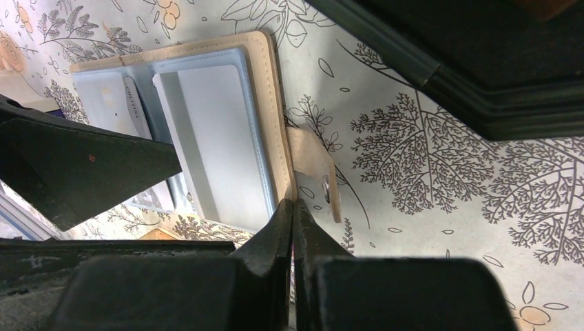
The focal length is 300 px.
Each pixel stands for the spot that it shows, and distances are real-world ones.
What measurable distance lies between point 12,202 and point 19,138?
1.284 ft

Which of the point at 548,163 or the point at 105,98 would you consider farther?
the point at 105,98

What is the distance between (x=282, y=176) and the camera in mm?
142

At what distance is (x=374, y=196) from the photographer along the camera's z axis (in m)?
0.13

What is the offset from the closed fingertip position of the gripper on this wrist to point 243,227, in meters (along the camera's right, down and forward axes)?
(-0.028, 0.014, 0.018)

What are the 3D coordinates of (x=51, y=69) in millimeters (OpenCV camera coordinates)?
(-178, -72, 216)

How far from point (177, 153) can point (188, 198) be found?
0.04 m

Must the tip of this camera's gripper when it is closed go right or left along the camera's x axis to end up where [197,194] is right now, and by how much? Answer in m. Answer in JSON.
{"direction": "left", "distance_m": 0.055}

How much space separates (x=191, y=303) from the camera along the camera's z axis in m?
0.03

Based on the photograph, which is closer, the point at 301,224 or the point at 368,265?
the point at 368,265

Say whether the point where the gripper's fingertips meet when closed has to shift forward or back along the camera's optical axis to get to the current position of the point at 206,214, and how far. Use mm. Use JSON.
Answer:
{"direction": "forward", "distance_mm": 27}

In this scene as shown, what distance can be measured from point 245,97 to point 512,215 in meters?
0.11

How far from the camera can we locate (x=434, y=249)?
0.13m

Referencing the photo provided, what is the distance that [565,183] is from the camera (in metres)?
0.09

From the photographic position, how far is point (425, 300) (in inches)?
1.21

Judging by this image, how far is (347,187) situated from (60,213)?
147 millimetres

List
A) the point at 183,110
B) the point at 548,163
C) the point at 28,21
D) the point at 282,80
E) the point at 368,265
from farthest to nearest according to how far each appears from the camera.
1. the point at 28,21
2. the point at 183,110
3. the point at 282,80
4. the point at 548,163
5. the point at 368,265

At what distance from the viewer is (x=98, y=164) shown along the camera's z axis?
150mm

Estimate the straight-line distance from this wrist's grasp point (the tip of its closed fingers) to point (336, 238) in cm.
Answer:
2.7

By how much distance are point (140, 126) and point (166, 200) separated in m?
0.06

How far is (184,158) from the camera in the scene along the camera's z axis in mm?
163

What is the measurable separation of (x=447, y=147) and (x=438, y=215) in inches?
1.14

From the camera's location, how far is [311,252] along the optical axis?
8.1 cm

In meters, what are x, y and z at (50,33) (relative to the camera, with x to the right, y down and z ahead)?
(-0.164, -0.091, 0.198)

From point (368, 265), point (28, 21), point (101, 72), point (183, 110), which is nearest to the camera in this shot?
point (368, 265)

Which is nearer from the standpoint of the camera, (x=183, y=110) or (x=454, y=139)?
(x=454, y=139)

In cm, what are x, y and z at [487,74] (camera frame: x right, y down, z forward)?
(3.2, -1.6, 4.9)
